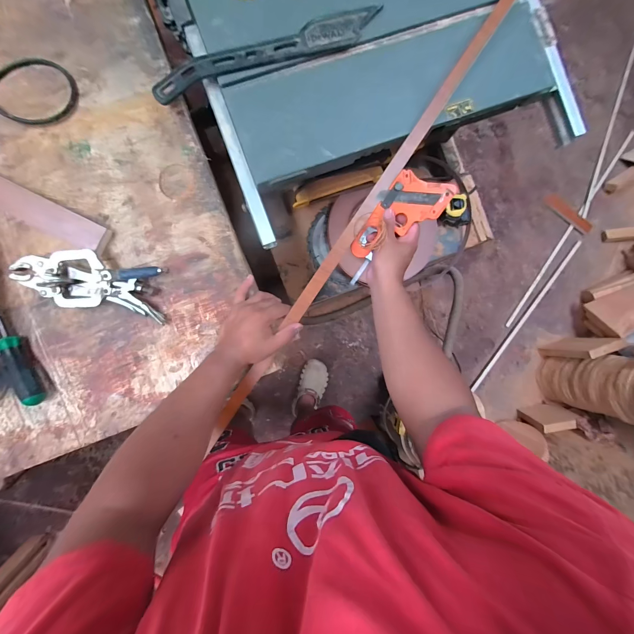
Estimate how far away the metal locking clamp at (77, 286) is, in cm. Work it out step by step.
Edge pixels: (9, 268), (166, 323)
Physical size ~ 26.7 cm
Size in pixels = sqrt((166 - 9)**2 + (323 - 268)**2) = 166 px
Focal length ~ 280 px
Depth = focal length * physical size / size in pixels = 280 * 26.7 / 166 = 45.0 cm
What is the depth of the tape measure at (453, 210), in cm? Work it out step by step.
Edge pixels: (457, 193), (457, 227)
Physical size ~ 9.4 cm
Size in pixels = 227 - 193 = 34 px
Depth = focal length * physical size / size in pixels = 280 * 9.4 / 34 = 77.4 cm
